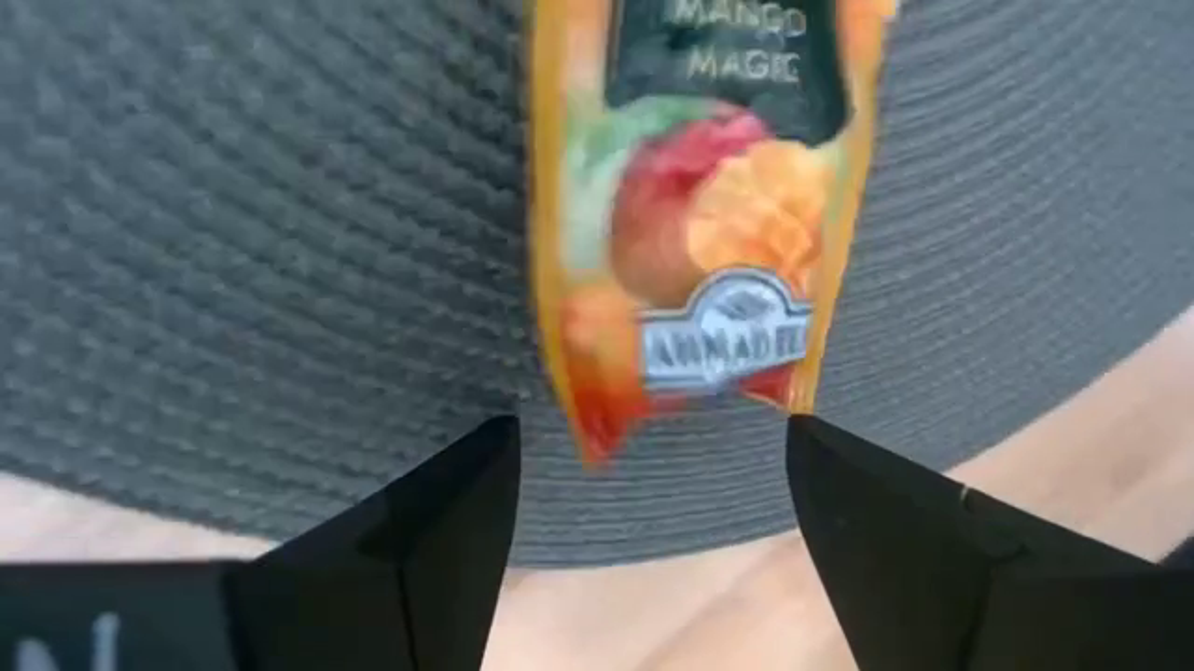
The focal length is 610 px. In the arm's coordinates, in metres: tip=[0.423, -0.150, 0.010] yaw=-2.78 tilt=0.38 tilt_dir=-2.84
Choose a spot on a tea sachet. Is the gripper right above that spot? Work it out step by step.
Tea sachet: at (700, 245)
Spot straight below the gripper: (638, 425)
Error right in the image ~ -0.001 m
Error up in the image ~ 0.040 m
Image right, in the arm's axes = (cos(yaw), sin(yaw)) = (cos(-2.78), sin(-2.78)) = (-0.935, -0.354)
Image up, in the arm's axes = (-sin(yaw), cos(yaw)) = (0.354, -0.935)
Move = error right * image right + error up * image up = -0.001 * (-0.935, -0.354) + 0.040 * (0.354, -0.935) = (0.015, -0.037) m
Goal = tip + move = (0.423, -0.150) + (0.015, -0.037) = (0.438, -0.187) m
Distance to move = sqrt(0.015**2 + (-0.037)**2) = 0.040 m
Lined up (within 0.02 m)? 0.040 >= 0.02, so no
